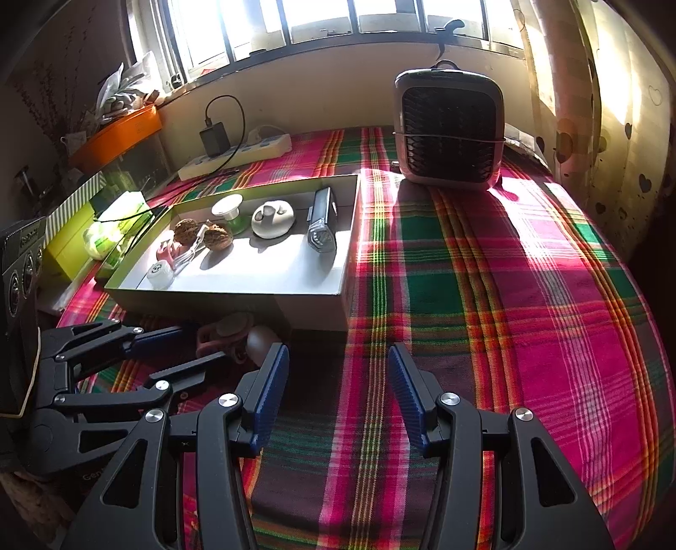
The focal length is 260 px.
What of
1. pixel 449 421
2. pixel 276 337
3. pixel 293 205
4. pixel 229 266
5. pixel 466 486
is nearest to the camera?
pixel 466 486

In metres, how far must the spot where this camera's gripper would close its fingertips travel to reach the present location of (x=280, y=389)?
0.04

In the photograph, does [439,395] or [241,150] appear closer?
[439,395]

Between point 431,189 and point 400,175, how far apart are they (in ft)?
0.16

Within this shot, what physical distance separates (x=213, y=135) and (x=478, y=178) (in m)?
0.47

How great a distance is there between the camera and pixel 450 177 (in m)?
0.24

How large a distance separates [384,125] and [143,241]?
495 mm

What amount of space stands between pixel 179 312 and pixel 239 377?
79 mm

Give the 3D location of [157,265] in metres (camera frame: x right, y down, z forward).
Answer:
(-0.177, -0.018, 0.214)

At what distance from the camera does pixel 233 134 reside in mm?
511

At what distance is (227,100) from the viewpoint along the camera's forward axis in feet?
1.48

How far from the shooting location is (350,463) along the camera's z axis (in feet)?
0.35

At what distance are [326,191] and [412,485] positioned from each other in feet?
0.75

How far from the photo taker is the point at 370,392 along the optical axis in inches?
5.18

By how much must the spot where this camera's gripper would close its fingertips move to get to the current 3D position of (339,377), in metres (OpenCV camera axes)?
(0.001, 0.017, 0.012)

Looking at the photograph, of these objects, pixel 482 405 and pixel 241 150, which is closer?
pixel 482 405

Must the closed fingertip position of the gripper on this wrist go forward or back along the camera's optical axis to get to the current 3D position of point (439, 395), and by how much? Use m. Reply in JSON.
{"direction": "back", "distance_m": 0.050}

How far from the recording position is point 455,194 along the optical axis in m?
0.25

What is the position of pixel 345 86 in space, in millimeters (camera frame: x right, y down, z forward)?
(20, -405, 421)

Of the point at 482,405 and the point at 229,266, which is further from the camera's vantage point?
the point at 229,266

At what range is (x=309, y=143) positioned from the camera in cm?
45.2

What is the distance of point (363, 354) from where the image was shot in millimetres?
148

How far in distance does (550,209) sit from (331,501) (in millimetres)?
337

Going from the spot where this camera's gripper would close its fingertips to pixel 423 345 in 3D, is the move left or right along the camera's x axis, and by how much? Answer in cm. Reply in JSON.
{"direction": "right", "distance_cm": 5.0}

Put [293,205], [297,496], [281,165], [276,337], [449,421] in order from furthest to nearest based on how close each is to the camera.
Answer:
[281,165]
[293,205]
[276,337]
[297,496]
[449,421]

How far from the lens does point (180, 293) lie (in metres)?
0.16

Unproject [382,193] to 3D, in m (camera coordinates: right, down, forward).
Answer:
(0.051, -0.098, 0.268)
